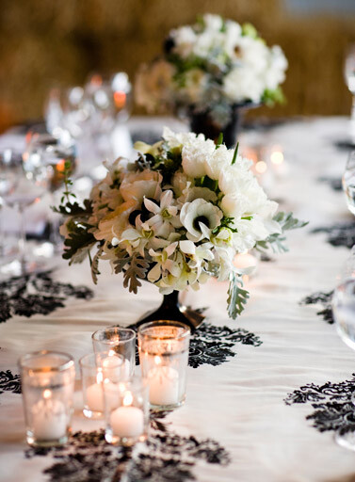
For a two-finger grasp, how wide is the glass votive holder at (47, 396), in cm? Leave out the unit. 4.2
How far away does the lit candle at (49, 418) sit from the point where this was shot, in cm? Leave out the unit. 87.2
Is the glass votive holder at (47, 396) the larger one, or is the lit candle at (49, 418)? glass votive holder
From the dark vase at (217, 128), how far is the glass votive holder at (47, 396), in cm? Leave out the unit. 87.5
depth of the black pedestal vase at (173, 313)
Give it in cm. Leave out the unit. 112.4
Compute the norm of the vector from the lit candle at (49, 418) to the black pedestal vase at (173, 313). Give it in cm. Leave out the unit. 28.2
